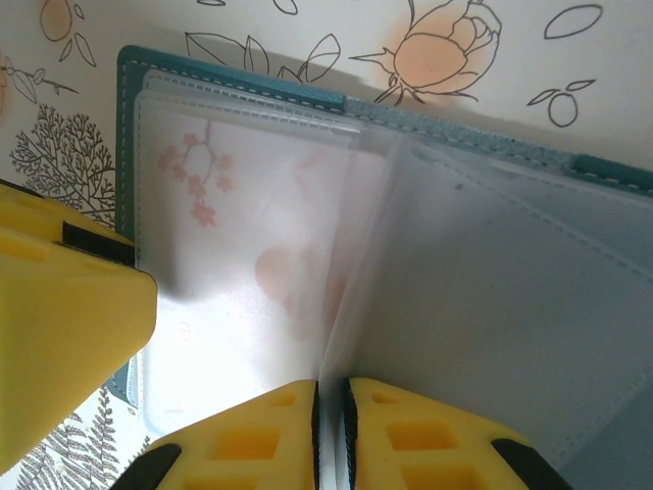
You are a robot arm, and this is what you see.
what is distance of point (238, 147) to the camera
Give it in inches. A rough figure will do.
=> 3 in
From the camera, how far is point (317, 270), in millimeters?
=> 88 mm
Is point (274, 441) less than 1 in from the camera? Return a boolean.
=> false
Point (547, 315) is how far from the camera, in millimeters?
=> 73 mm
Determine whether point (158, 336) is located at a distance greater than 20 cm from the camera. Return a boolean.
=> false
